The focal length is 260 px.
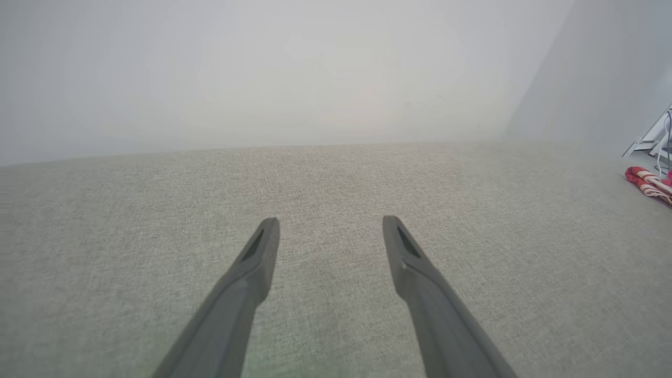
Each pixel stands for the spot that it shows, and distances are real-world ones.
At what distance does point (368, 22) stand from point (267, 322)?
0.41 metres

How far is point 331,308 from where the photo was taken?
0.14 meters

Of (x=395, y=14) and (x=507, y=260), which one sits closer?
(x=507, y=260)

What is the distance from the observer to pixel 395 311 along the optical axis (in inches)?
5.58

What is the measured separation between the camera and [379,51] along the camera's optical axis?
1.354ft

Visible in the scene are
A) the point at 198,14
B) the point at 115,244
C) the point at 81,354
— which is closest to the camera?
the point at 81,354

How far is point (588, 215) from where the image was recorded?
0.22 m

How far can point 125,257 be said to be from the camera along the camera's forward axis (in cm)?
15.7

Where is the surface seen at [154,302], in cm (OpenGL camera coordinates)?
(-9.7, -6.7, -13.7)

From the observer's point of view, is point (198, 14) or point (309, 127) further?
point (309, 127)

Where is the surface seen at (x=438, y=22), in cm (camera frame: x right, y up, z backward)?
(18.3, 26.5, -41.7)

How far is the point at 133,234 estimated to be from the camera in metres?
0.17

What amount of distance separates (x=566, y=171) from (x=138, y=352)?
414mm

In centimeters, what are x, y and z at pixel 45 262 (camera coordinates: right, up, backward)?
(-17.7, -5.2, -15.0)

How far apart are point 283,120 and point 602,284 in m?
0.42

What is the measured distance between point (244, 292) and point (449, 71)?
1.764 ft

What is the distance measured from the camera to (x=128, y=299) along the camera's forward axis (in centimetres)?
13.8

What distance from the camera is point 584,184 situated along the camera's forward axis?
0.26m

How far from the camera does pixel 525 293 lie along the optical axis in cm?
15.5

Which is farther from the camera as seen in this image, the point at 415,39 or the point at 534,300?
the point at 415,39

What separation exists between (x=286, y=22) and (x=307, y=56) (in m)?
0.05

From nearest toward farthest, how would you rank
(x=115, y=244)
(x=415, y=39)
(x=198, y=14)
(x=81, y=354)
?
(x=81, y=354) → (x=115, y=244) → (x=198, y=14) → (x=415, y=39)

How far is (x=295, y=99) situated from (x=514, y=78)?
0.50 metres
